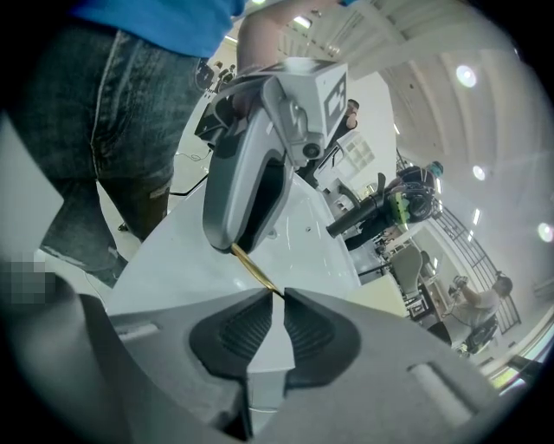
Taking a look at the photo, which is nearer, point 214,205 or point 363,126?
point 214,205

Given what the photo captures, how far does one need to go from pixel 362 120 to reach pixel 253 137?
13.242 ft

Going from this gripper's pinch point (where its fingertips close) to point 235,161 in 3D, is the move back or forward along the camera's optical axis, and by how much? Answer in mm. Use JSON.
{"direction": "back", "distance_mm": 26}

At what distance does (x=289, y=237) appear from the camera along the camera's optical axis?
0.40 meters

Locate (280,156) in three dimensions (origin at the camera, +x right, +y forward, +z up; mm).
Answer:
(1, 117, 64)

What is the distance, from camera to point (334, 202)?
3927 mm

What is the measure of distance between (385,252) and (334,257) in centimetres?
585.0

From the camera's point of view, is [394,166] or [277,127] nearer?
[277,127]

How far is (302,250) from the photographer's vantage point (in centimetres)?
34.7

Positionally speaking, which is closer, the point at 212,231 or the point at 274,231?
the point at 212,231

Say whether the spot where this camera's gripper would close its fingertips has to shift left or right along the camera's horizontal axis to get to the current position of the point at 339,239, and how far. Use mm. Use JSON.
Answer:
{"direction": "right", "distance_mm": 203}

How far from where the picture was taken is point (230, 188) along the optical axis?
0.08m

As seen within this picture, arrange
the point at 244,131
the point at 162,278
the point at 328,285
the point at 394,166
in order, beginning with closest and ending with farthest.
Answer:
1. the point at 244,131
2. the point at 162,278
3. the point at 328,285
4. the point at 394,166

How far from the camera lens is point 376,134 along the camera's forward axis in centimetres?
266.9

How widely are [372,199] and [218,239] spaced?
0.38 m

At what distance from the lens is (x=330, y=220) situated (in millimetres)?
470

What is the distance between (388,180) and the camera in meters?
3.70

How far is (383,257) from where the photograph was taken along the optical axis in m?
4.14

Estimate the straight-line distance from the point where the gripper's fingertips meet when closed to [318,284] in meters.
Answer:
0.19

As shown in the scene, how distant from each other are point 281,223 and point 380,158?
4588 millimetres

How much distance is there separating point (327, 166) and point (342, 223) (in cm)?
255.2

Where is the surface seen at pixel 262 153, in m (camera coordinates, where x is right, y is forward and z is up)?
(-0.013, 0.094, 0.054)

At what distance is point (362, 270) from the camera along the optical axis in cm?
197.1

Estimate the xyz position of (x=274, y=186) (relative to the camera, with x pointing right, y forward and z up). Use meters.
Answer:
(-0.004, 0.139, 0.041)

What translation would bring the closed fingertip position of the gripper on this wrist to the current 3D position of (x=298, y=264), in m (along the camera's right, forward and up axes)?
(0.055, 0.211, -0.051)

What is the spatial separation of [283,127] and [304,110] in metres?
0.03

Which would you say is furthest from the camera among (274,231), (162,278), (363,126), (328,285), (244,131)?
(363,126)
